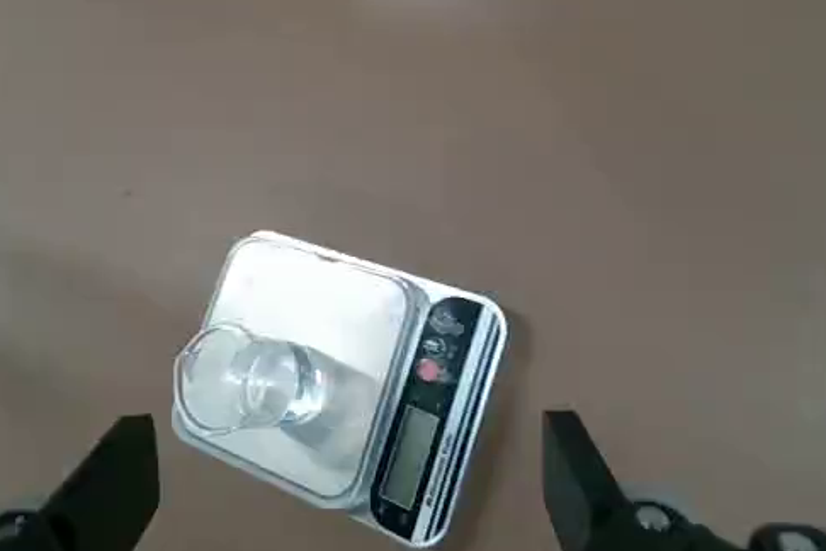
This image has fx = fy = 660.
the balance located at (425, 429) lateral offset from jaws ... 2.8 centimetres right
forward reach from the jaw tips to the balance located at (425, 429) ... 21.8 centimetres
